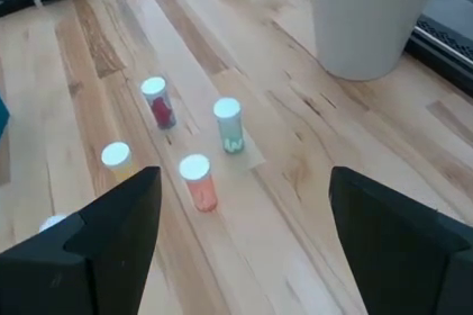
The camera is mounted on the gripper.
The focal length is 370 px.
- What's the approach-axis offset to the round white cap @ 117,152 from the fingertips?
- 21.0 cm
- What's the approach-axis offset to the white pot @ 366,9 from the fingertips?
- 26.5 cm
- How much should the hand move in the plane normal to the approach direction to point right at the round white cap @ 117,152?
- 9.4 cm left; 9.4 cm down
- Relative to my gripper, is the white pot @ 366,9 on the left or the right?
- Right
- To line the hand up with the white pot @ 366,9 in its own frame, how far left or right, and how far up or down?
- 13.9 cm right; 2.9 cm up
